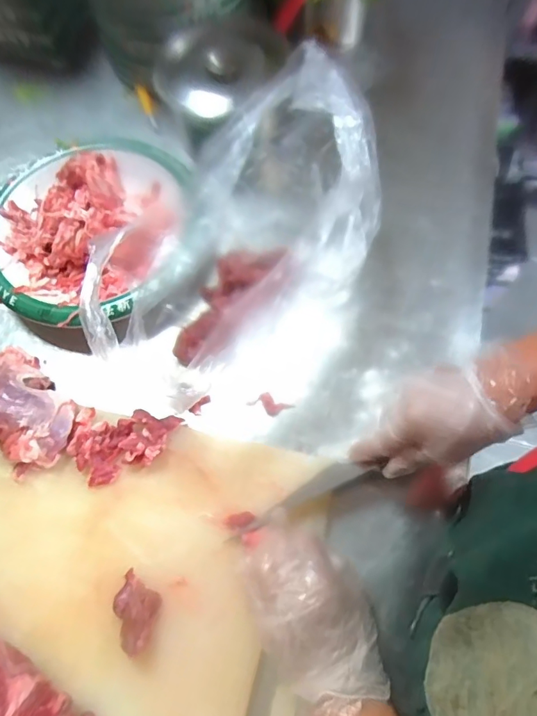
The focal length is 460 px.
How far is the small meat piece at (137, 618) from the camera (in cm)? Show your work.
Endpoints: (130, 569), (133, 657)
Real size ≈ 7.1 cm
Size in pixels = √((133 − 130)² + (657 − 569)²) = 88 px
Distance from the camera = focal length × real size / size in pixels = 460 × 7.1 / 88 = 37.1 cm
